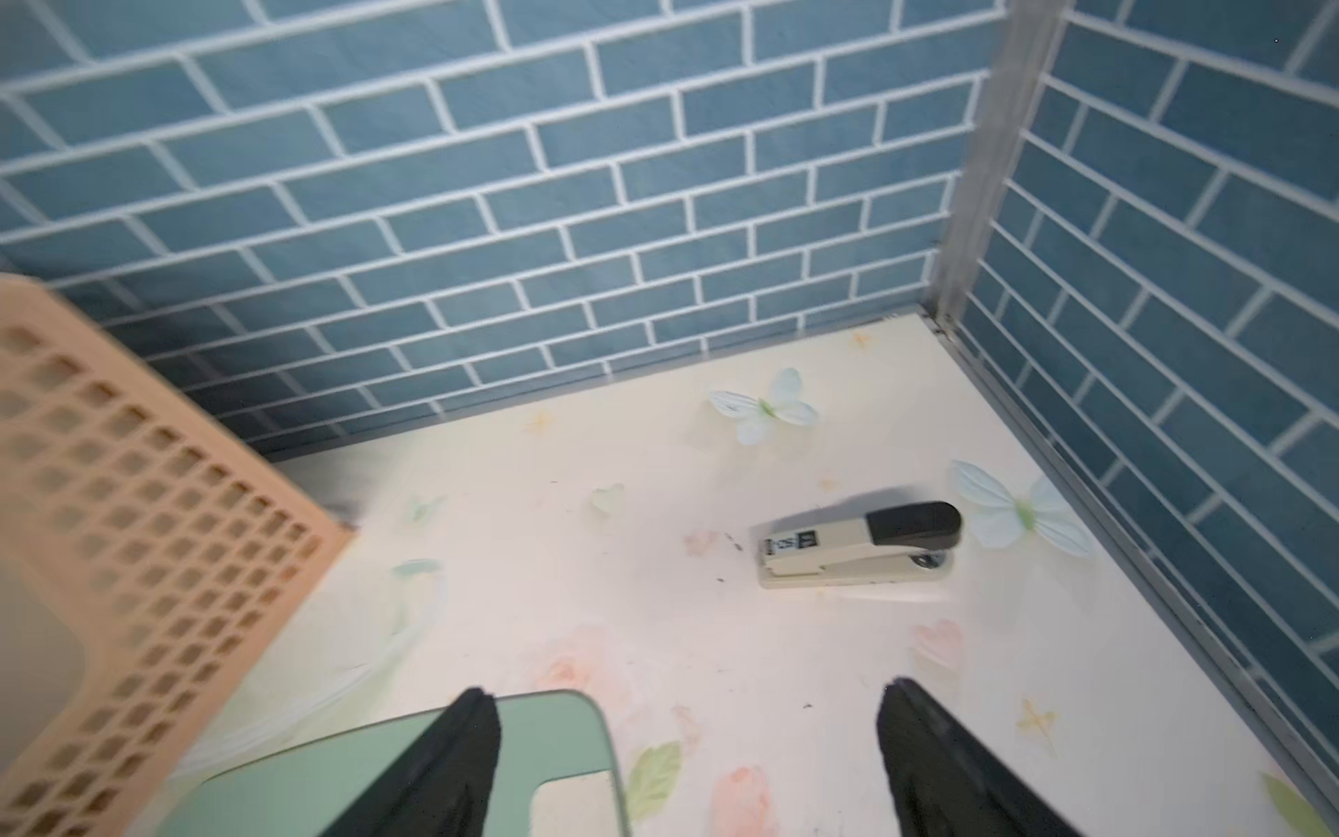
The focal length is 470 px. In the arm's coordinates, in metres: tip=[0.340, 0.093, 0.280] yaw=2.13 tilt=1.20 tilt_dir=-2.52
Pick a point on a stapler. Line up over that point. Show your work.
Stapler: at (859, 545)
Going straight down, the gripper lands at: (742, 821)
Error right in the picture ≈ 0.103 m
Error up in the picture ≈ 0.149 m
Picture right, in the arm's axes = (cos(yaw), sin(yaw)) = (cos(2.13), sin(2.13)) = (-0.531, 0.848)
Picture up, in the arm's axes = (-sin(yaw), cos(yaw)) = (-0.848, -0.531)
Move = error right × picture right + error up × picture up = 0.103 × (-0.531, 0.848) + 0.149 × (-0.848, -0.531) = (-0.181, 0.008) m
New position = tip + move = (0.340, 0.093) + (-0.181, 0.008) = (0.159, 0.101) m
Distance to move = √((-0.181)² + 0.008²) = 0.181 m
Lined up to begin with (within 0.02 m)? 0.181 ≥ 0.02, so no
